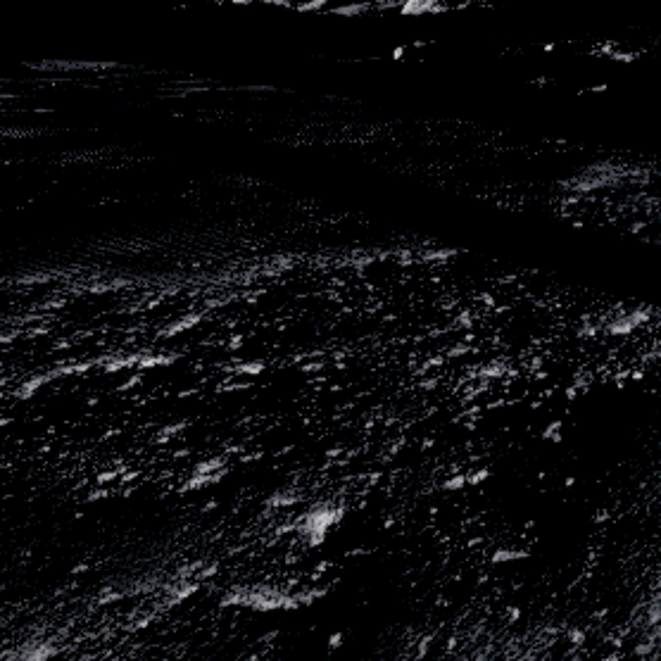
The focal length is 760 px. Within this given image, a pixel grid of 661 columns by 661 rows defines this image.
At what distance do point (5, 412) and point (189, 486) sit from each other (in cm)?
68

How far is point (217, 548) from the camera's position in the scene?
5.39ft

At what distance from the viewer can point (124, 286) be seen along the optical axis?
128 inches

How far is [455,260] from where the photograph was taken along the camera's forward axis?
3.55m

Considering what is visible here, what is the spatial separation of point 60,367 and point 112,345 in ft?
0.66

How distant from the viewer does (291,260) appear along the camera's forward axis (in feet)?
11.7

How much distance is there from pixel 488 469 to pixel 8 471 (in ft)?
3.83

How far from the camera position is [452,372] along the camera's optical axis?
2426mm

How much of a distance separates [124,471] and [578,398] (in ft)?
4.21

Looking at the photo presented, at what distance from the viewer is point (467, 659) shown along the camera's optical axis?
1.28m

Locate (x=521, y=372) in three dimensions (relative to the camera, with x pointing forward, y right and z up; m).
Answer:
(2.41, 0.62, -0.13)

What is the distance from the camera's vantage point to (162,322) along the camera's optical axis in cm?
289

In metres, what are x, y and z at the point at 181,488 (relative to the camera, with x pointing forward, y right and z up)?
(1.87, -0.34, -0.38)

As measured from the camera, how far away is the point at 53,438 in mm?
2126

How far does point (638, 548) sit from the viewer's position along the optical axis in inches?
60.4

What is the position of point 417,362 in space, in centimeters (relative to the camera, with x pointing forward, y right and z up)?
(250, 29, -11)
